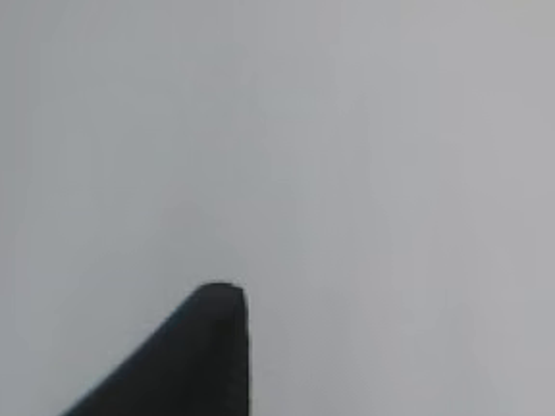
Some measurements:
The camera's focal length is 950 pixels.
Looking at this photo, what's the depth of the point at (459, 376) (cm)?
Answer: 36.1 centimeters
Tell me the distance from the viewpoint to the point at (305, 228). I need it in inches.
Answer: 15.8 inches
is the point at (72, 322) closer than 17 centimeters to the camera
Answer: nope
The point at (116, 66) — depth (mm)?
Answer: 459 millimeters
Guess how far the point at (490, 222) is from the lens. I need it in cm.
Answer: 39.6 centimeters
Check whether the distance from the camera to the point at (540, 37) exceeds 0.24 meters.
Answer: yep
